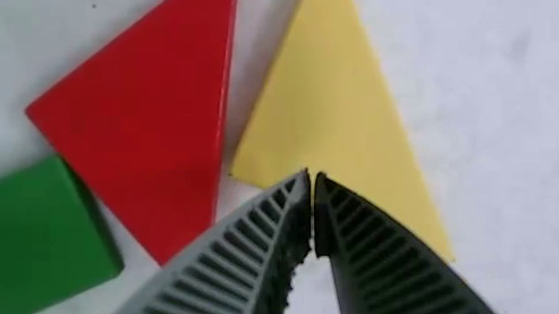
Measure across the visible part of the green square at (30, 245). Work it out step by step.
Physical span ~ 3.2 cm
Edge pixels: (1, 178), (55, 302)
Span in the image = sqrt((55 - 1)**2 + (302 - 178)**2) = 135 px
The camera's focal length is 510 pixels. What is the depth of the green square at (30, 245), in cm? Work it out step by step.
Depth = focal length * physical span / span in the image = 510 * 3.2 / 135 = 12.1 cm
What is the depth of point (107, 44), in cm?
12.4
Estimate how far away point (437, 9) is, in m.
0.138
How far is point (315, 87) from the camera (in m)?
0.128
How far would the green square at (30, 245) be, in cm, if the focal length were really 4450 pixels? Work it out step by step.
Depth = focal length * physical span / span in the image = 4450 * 3.2 / 135 = 105.5 cm
